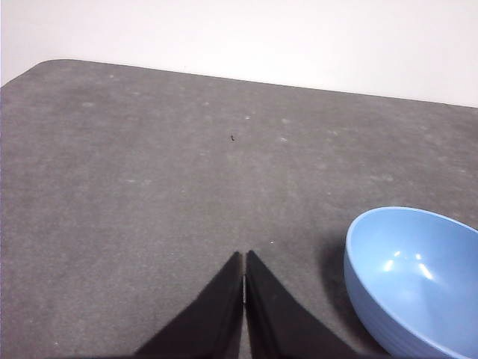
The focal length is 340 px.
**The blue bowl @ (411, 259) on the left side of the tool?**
no

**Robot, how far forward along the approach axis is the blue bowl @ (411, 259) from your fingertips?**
Looks like 14.3 cm.

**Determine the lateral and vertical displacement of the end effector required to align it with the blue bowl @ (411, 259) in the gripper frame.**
The gripper should go 14.1 cm to the right and 9.4 cm down.

